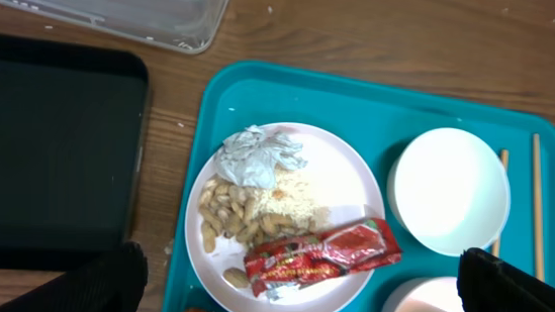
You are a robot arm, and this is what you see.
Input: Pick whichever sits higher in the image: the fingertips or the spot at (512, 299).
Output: the fingertips
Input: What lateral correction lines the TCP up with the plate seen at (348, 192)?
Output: 46 mm to the right
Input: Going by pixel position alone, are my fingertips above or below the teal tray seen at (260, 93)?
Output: below
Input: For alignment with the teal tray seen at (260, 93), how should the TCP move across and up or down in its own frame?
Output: 44 mm to the left and 29 mm down
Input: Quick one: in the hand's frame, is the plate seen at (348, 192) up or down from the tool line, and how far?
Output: 119 mm down
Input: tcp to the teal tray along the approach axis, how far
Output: ~256 mm
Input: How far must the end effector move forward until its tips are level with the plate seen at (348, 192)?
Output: ~208 mm
